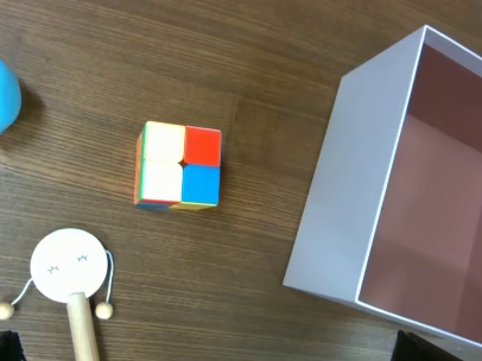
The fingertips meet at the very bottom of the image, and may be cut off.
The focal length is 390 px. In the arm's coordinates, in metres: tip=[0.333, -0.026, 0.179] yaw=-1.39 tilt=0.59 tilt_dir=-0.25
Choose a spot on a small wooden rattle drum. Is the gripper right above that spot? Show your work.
Small wooden rattle drum: at (73, 273)
Going straight down, the gripper lands at: (133, 279)
Offset right in the picture ≈ -0.042 m
Offset up in the picture ≈ 0.005 m
Picture right, in the arm's axes = (cos(yaw), sin(yaw)) = (cos(-1.39), sin(-1.39)) = (0.180, -0.984)
Picture up, in the arm's axes = (-sin(yaw), cos(yaw)) = (0.984, 0.180)
Move = offset right × picture right + offset up × picture up = -0.042 × (0.180, -0.984) + 0.005 × (0.984, 0.180) = (-0.003, 0.042) m
New position = tip + move = (0.333, -0.026) + (-0.003, 0.042) = (0.330, 0.016) m
Distance to move = √((-0.003)² + 0.042²) = 0.042 m
Lined up (within 0.02 m)? 0.042 ≥ 0.02, so no
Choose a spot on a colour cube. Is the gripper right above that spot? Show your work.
Colour cube: at (179, 165)
Going straight down, the gripper lands at: (133, 279)
Offset right in the picture ≈ 0.023 m
Offset up in the picture ≈ 0.075 m
Picture right, in the arm's axes = (cos(yaw), sin(yaw)) = (cos(-1.39), sin(-1.39)) = (0.180, -0.984)
Picture up, in the arm's axes = (-sin(yaw), cos(yaw)) = (0.984, 0.180)
Move = offset right × picture right + offset up × picture up = 0.023 × (0.180, -0.984) + 0.075 × (0.984, 0.180) = (0.078, -0.009) m
New position = tip + move = (0.333, -0.026) + (0.078, -0.009) = (0.411, -0.035) m
Distance to move = √(0.078² + (-0.009)²) = 0.079 m
Lined up (within 0.02 m)? 0.079 ≥ 0.02, so no
